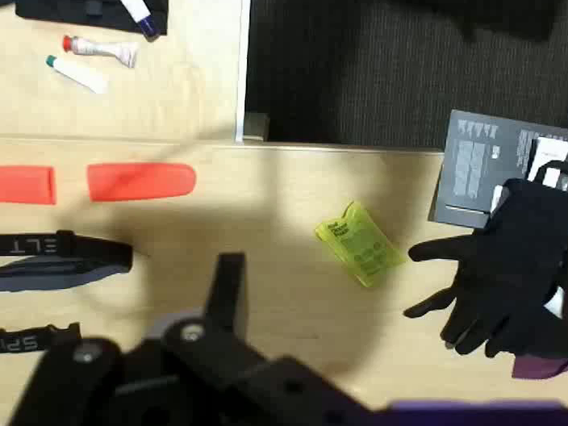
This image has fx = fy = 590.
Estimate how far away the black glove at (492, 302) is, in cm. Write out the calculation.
Real size: about 16.9 cm
Opposite edges: (491, 357), (496, 211)
Size in pixels = sqrt((496 - 491)^2 + (357 - 211)^2) = 146 px
Depth = focal length * real size / size in pixels = 590 * 16.9 / 146 = 68.3 cm
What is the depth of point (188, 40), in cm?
68.6
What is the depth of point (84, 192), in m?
0.664
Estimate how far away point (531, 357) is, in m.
0.759
